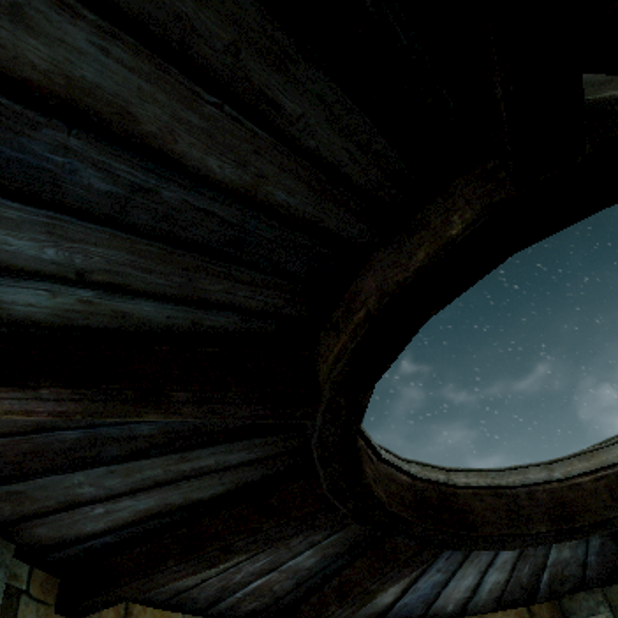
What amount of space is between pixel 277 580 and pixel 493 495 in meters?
2.14

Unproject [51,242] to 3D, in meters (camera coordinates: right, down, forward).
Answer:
(-1.07, -0.26, 2.43)

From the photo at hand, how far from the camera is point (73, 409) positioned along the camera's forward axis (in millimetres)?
2706

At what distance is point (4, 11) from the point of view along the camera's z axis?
188 cm

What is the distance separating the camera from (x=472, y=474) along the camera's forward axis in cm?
471

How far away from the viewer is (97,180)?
227 cm

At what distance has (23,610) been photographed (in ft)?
13.3

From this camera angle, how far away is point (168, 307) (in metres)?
2.73

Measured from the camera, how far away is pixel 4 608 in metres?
3.91

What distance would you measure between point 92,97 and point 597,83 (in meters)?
1.81

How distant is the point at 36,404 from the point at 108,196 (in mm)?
1070

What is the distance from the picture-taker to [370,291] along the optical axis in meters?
2.57

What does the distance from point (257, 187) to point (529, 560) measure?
16.3 feet

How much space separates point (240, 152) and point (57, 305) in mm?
1138

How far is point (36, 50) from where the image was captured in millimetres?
1959

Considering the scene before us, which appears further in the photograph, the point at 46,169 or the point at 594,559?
the point at 594,559

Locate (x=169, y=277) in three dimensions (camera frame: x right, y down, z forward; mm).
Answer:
(-629, -129, 2612)

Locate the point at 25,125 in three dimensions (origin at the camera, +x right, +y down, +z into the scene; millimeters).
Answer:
(-1001, -634, 2110)

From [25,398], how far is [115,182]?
1.12 metres
